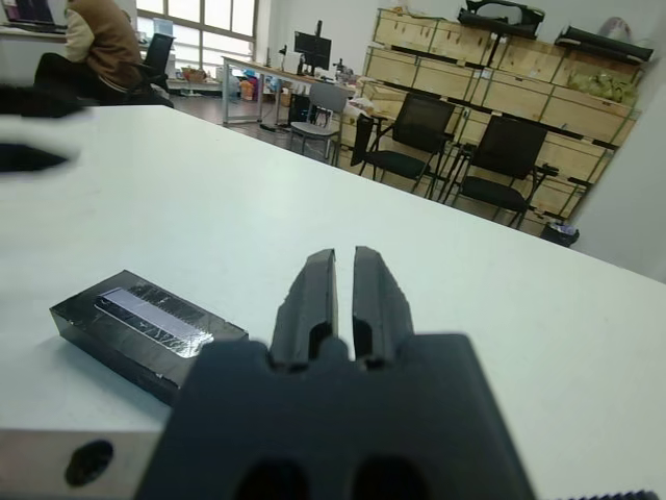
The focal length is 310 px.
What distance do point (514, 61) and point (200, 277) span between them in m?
2.937

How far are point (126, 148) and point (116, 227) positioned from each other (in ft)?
0.999

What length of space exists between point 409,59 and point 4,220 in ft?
9.690

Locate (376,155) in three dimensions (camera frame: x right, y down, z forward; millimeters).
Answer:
(249, -848, 2344)

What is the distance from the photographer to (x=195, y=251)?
0.323 metres

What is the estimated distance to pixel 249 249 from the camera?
1.153ft

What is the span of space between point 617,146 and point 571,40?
827mm

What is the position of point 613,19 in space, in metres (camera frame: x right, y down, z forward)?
(2.056, -1.888, 2.224)

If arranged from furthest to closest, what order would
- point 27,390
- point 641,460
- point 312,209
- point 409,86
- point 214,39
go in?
point 214,39
point 409,86
point 312,209
point 641,460
point 27,390

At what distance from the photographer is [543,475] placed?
19.7cm

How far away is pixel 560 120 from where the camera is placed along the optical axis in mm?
2307

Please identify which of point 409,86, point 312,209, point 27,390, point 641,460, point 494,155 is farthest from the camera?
point 409,86

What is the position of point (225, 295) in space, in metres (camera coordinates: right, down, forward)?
(-0.106, 0.025, 0.277)

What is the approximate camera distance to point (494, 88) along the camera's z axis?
2.395 m

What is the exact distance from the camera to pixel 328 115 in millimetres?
2716

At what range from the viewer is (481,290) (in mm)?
392

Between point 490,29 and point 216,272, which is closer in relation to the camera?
point 216,272

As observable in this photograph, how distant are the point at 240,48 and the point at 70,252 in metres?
5.475

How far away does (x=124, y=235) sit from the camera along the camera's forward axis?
1.041ft

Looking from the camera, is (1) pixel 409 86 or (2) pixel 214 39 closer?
(1) pixel 409 86

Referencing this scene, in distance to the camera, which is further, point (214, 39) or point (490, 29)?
point (214, 39)

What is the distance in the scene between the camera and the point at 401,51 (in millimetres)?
2570

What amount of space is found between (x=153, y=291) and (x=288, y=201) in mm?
300
